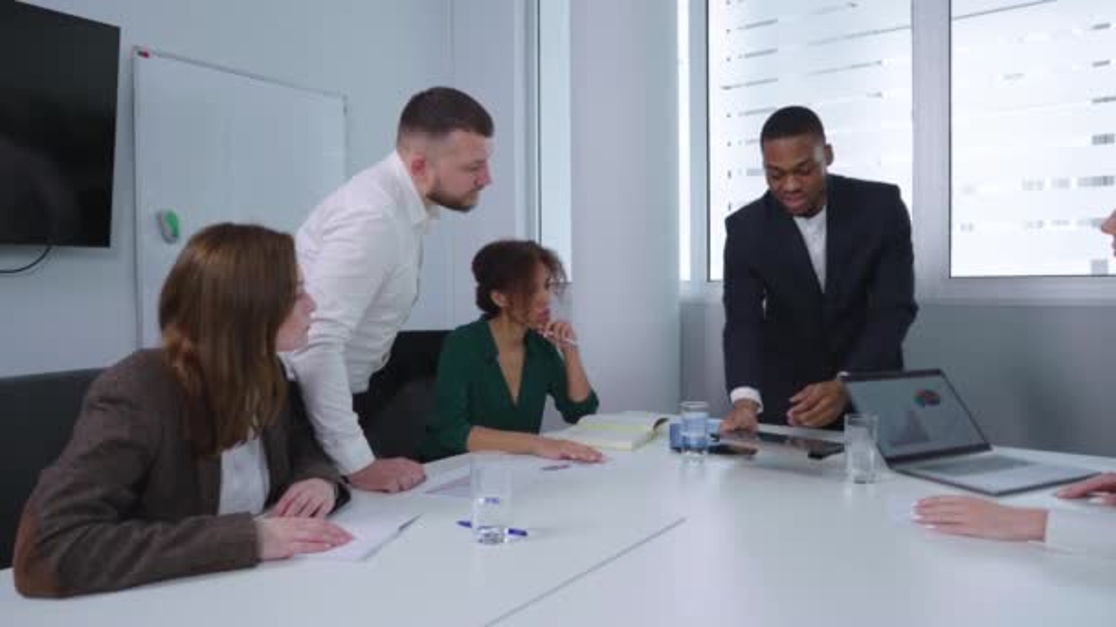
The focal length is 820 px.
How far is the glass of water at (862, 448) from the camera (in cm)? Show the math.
Endpoints: (859, 413), (862, 484)
Real size ≈ 14.3 cm
Size in the image = sqrt((862 - 859)^2 + (484 - 413)^2) = 71 px
Depth = focal length * real size / size in the image = 820 * 14.3 / 71 = 165.2 cm
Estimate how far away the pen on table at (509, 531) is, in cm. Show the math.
Endpoints: (456, 521), (528, 534)
Real size ≈ 11.4 cm
Size in the image = sqrt((528 - 456)^2 + (534 - 521)^2) = 73 px
Depth = focal length * real size / size in the image = 820 * 11.4 / 73 = 128.1 cm
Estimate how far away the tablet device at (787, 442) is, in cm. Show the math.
Endpoints: (716, 440), (844, 448)
Real size ≈ 27.0 cm
Size in the image = sqrt((844 - 716)^2 + (448 - 440)^2) = 128 px
Depth = focal length * real size / size in the image = 820 * 27.0 / 128 = 173.0 cm
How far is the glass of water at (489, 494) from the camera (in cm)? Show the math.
Endpoints: (492, 455), (491, 544)
Real size ≈ 14.0 cm
Size in the image = sqrt((492 - 491)^2 + (544 - 455)^2) = 89 px
Depth = focal length * real size / size in the image = 820 * 14.0 / 89 = 129.0 cm
